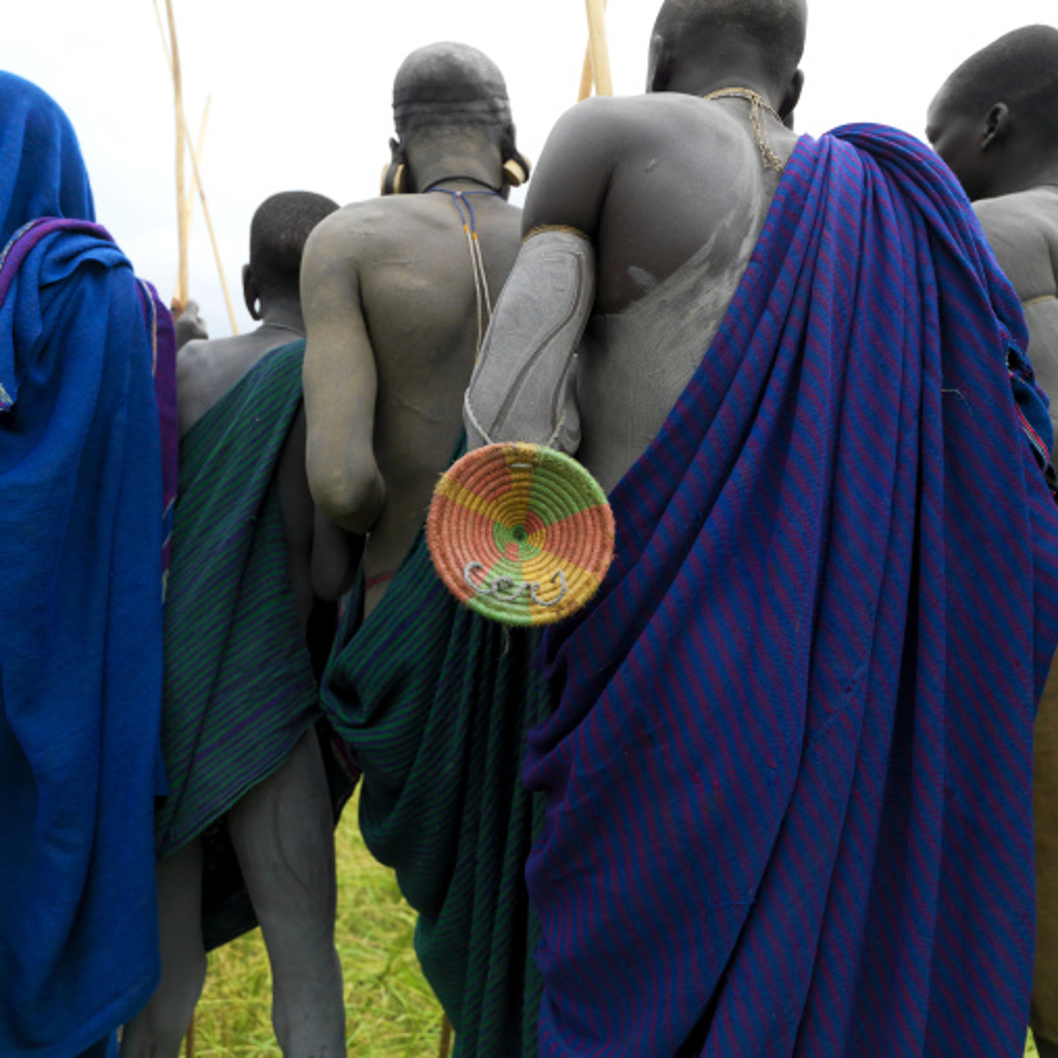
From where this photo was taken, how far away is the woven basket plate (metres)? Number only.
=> 1.77
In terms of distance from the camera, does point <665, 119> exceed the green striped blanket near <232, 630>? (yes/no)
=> no
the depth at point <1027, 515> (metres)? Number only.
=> 1.80
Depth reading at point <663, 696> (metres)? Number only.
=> 1.77
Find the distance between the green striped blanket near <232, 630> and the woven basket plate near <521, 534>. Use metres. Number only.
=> 0.76
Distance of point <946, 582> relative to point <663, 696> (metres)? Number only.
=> 0.36
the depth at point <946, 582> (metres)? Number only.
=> 1.81
